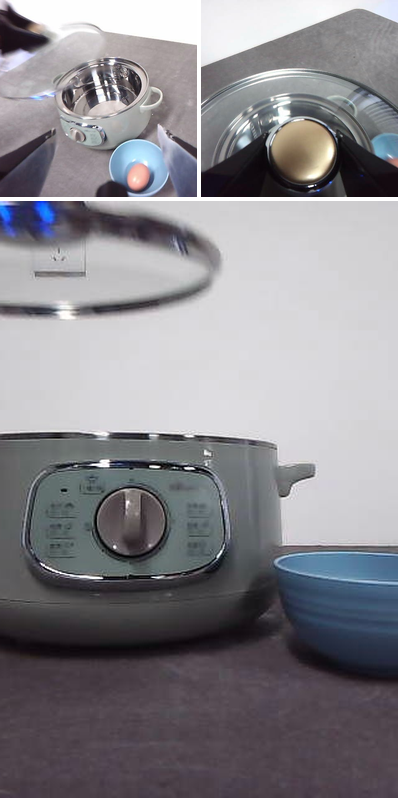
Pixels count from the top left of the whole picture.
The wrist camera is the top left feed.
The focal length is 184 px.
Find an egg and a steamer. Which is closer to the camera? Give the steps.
Egg: at (138, 177), depth ~ 37.6 cm
Steamer: at (106, 103), depth ~ 56.6 cm
Compare the depths: 37.6 < 56.6
Closer to the camera: egg
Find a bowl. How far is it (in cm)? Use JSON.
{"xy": [127, 154], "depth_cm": 42.0}
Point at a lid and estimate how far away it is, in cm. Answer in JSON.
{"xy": [50, 61], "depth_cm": 84.6}
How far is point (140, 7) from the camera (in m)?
0.794
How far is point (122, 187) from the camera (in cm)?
15.0
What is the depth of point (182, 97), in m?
0.563
